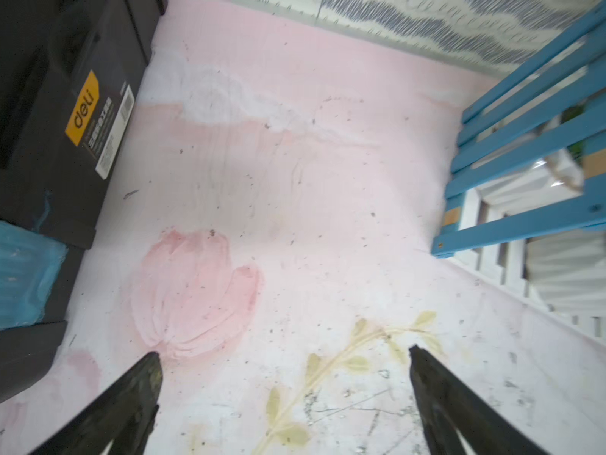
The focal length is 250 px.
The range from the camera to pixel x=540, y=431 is 27.7 cm.
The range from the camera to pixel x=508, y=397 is 27.7 cm.
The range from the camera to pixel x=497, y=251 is 29.7 cm.
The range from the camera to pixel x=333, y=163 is 29.1 cm.
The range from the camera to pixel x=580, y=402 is 29.7 cm.
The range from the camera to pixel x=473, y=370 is 27.4 cm.
